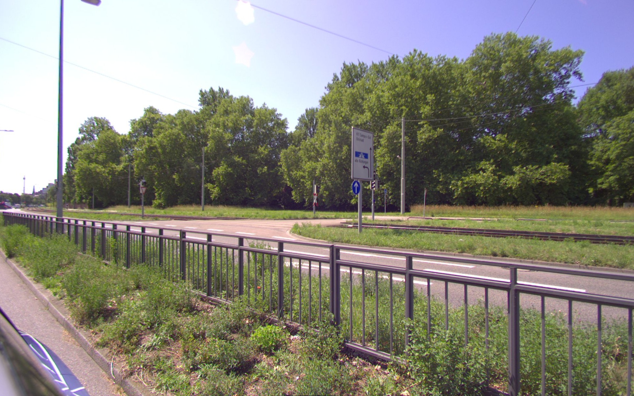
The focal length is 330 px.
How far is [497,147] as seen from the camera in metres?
38.5

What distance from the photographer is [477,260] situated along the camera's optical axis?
9227 millimetres

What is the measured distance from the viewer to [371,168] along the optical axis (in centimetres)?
1421

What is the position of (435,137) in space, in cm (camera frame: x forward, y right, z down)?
(3899, 1459, -681)

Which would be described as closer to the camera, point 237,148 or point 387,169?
point 387,169

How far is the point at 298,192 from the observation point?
5641 cm

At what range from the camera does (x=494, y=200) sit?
3783 centimetres

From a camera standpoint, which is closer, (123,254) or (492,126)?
(123,254)

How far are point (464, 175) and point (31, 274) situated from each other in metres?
40.4

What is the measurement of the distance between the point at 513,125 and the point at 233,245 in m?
40.1

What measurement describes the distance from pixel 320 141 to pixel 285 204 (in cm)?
1855

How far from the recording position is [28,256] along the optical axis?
7.05 metres

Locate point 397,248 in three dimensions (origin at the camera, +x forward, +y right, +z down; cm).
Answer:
(1141, 294, 176)

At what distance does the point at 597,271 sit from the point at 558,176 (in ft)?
111

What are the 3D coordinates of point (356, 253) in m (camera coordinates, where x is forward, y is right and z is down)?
(10.72, 1.44, 1.80)

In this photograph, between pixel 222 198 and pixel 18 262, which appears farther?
pixel 222 198

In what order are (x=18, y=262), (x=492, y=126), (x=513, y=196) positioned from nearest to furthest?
(x=18, y=262) → (x=513, y=196) → (x=492, y=126)

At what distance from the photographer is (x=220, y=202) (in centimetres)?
6338

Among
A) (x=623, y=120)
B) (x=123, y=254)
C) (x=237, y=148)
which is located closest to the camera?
(x=123, y=254)

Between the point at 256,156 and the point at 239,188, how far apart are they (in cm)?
716

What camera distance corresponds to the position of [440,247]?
423 inches

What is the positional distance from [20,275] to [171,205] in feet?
214

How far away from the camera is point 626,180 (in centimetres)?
4000
